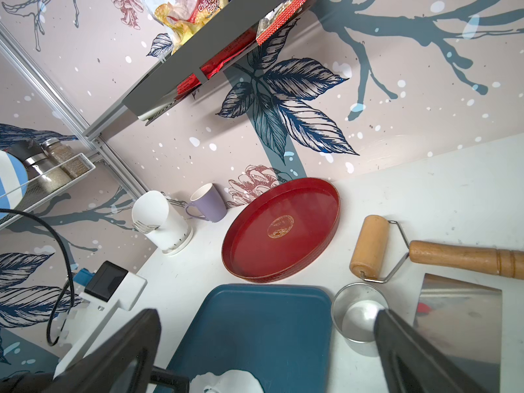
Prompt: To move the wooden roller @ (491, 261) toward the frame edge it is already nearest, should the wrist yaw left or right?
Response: Left

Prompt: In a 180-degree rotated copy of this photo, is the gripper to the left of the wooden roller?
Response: No

